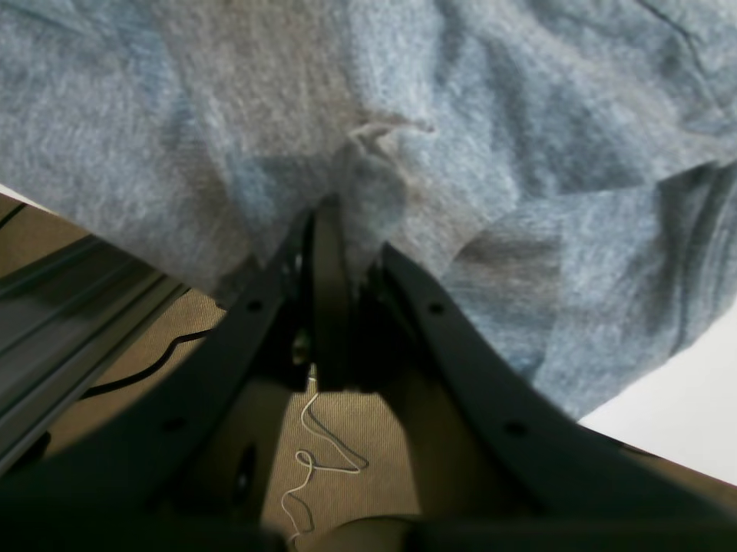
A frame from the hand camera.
Seen from the camera, of the surface at 215,380 and the surface at 283,106 the further one is the surface at 283,106.
Of the two, the surface at 196,80 and the surface at 90,214, the one nearest the camera is the surface at 196,80.
Comparing how far the surface at 113,75 and the surface at 641,414 are from the camera, the farther is the surface at 641,414.
